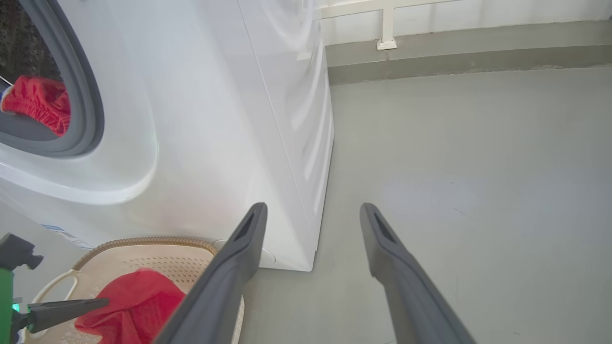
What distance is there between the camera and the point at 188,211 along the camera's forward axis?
11.88 inches

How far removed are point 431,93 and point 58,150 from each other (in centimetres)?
86.0

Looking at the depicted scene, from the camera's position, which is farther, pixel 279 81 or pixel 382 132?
pixel 382 132

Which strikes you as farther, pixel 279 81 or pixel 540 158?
pixel 540 158

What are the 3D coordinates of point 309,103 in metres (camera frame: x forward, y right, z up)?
(0.361, 0.006, 0.109)

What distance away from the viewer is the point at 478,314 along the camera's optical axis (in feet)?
1.037

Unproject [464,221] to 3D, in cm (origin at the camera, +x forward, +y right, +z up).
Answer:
(41.7, 28.6, -8.4)

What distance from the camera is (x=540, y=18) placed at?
77.2 centimetres

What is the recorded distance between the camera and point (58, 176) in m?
0.325

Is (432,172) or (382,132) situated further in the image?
(382,132)

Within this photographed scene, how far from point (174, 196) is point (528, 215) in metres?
0.564

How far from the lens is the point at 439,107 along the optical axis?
2.179ft

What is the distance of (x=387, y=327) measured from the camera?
328 millimetres

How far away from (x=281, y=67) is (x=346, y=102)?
1.840 feet

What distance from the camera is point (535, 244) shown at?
364mm

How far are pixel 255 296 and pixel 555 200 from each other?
563 millimetres

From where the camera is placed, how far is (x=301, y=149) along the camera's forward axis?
0.323m

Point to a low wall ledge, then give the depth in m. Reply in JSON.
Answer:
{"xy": [454, 48], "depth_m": 0.756}
